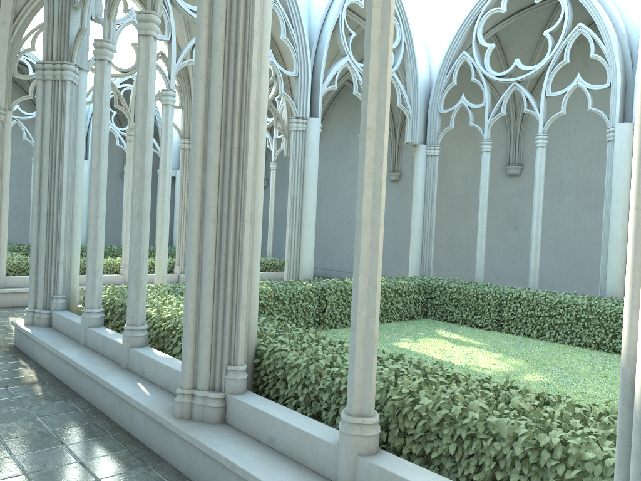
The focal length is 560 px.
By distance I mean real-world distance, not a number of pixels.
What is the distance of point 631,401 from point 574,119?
14.6m

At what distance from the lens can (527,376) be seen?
739cm

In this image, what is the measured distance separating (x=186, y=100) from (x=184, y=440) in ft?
37.9

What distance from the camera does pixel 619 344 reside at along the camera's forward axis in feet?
30.0

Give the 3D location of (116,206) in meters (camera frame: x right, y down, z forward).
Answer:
(-9.55, -1.56, 25.93)

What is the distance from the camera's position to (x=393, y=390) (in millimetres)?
3586

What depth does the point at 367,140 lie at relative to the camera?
3268mm

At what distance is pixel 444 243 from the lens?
18145 mm

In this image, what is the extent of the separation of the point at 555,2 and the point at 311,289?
934 cm

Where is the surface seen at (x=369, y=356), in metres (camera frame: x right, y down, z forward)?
(0.29, 0.68, 3.29)

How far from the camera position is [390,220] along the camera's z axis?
1992cm

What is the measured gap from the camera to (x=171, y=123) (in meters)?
9.08

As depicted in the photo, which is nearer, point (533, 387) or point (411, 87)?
point (533, 387)

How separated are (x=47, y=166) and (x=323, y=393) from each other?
5.72m

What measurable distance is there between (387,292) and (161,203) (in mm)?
4803

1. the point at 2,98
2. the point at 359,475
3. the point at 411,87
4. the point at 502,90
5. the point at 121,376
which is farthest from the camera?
the point at 502,90

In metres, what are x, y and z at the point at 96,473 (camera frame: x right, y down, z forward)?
(-1.67, 1.74, 4.14)

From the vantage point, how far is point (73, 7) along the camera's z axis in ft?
25.5

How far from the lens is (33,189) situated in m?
7.84

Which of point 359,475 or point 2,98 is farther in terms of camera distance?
point 2,98

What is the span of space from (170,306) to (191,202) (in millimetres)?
2483

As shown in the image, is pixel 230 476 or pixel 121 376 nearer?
pixel 230 476

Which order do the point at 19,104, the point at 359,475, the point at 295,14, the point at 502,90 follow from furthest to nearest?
the point at 19,104 → the point at 502,90 → the point at 295,14 → the point at 359,475
